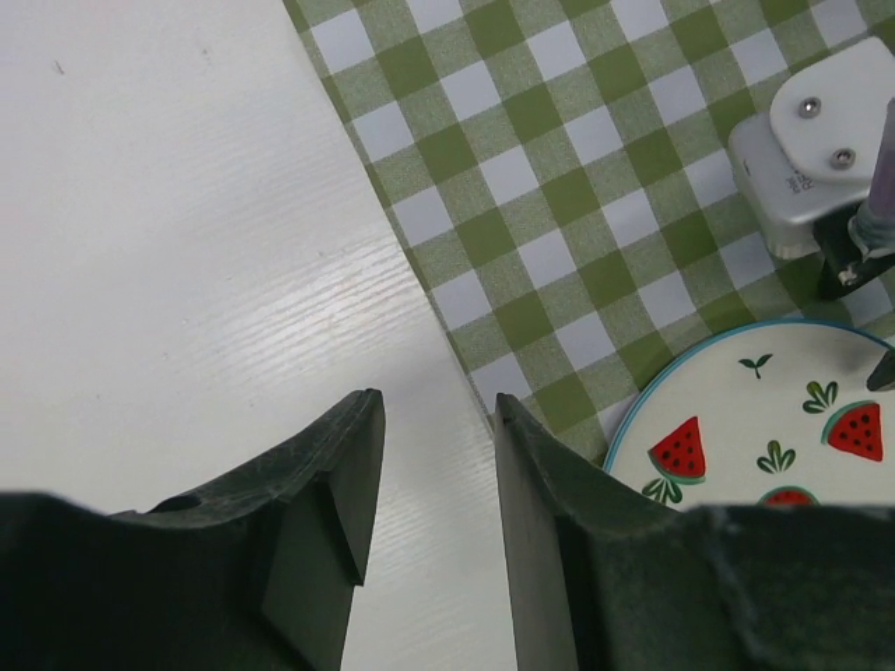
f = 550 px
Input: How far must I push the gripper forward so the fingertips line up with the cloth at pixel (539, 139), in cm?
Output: roughly 18.0 cm
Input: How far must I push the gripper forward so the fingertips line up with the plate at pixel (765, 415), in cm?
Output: roughly 7.3 cm
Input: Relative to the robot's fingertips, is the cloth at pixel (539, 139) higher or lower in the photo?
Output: higher
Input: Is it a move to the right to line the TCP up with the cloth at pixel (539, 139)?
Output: yep
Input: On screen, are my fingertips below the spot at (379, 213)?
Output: yep
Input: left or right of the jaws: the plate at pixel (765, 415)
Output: right
